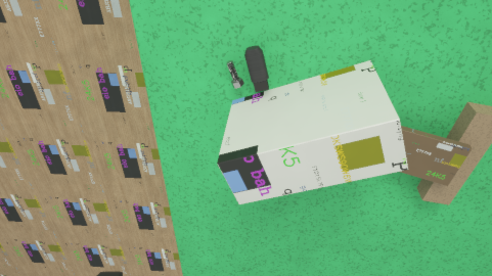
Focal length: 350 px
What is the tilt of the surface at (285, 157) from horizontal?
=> about 0°
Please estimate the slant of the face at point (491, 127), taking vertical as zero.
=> about 90°
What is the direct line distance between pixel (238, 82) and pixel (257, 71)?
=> about 2.7 centimeters
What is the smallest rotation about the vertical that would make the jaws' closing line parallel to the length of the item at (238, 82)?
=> about 70°
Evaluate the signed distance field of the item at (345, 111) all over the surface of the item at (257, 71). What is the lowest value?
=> about 0.6 centimeters
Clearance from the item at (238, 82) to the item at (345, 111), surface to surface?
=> about 1.8 centimeters
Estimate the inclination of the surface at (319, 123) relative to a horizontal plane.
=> about 90°
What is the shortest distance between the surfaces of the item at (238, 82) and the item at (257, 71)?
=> about 0.9 centimeters
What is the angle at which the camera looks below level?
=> about 54°
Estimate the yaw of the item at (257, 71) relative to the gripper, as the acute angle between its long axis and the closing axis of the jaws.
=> about 76°
